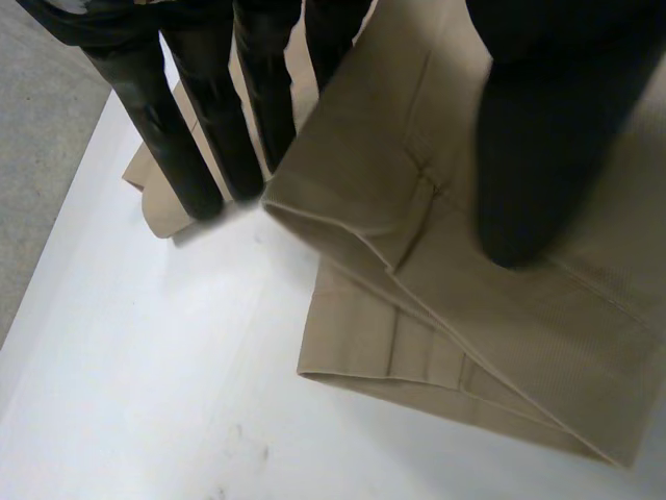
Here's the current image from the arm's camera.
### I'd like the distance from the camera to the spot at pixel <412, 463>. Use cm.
Maybe 16.2cm.

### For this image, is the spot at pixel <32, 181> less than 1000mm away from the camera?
Yes

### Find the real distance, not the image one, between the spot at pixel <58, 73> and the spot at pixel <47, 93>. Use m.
About 0.033m apart.

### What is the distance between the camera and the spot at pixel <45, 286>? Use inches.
About 21.7in from the camera.

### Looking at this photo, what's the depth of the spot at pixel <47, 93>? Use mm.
It's 579mm away.

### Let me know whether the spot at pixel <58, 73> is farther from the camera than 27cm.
Yes

